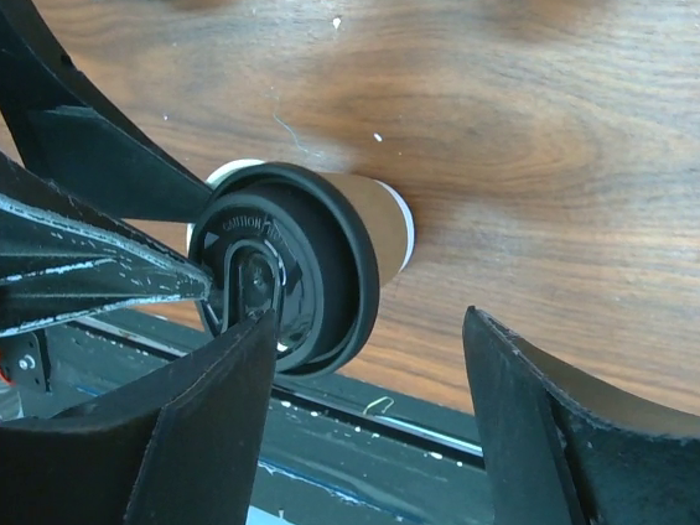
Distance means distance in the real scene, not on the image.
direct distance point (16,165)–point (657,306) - 28 centimetres
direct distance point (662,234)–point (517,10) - 13 centimetres
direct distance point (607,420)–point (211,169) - 30 centimetres
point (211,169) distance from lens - 33 centimetres
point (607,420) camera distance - 6 centimetres
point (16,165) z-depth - 15 centimetres
